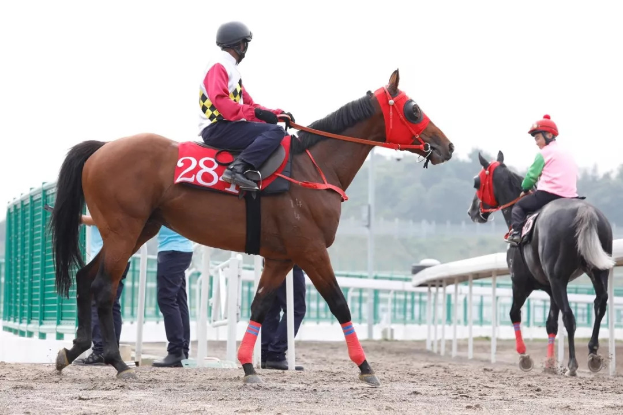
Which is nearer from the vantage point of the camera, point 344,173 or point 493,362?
point 344,173

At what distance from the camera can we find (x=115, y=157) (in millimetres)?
13609

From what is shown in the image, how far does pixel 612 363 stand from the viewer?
1895cm

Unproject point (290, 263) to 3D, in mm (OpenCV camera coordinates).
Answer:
(-166, 443, 14172)

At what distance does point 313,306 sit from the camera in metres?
51.1

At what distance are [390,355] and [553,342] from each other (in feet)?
30.3

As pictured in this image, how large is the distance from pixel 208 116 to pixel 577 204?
6.00 meters

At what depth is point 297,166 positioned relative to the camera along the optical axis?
13758 mm

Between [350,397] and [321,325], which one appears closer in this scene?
[350,397]

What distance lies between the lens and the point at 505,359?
30.3 metres

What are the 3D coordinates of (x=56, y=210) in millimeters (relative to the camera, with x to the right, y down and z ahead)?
(-2024, 21, 14305)

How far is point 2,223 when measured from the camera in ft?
116

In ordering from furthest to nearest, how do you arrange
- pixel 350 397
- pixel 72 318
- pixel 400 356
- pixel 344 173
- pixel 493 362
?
1. pixel 400 356
2. pixel 493 362
3. pixel 72 318
4. pixel 344 173
5. pixel 350 397

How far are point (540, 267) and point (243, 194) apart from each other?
7.44 m

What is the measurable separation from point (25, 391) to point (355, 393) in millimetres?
2223

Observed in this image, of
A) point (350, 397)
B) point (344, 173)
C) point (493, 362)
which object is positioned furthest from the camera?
point (493, 362)

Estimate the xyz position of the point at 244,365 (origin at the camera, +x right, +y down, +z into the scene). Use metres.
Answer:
(-0.51, 1.20, 13.73)

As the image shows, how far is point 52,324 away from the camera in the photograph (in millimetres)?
21641

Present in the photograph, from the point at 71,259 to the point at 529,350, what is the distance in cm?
2103

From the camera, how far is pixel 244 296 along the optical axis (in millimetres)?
47469

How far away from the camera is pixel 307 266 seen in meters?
13.4

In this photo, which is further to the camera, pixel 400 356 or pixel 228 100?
pixel 400 356

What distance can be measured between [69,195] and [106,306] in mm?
1093
